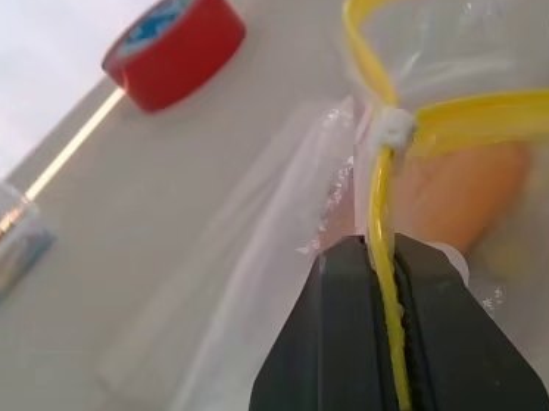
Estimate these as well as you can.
The point at <358, 333> and the point at <458, 103>: which one is nearer to the camera? Answer: the point at <358, 333>
For the point at <105, 367> and the point at <72, 148>, whose distance to the camera is larger? Answer: the point at <72, 148>
Tell me the distance between the camera and the point at <41, 78>. (Unit: cm) Answer: 81.0 cm
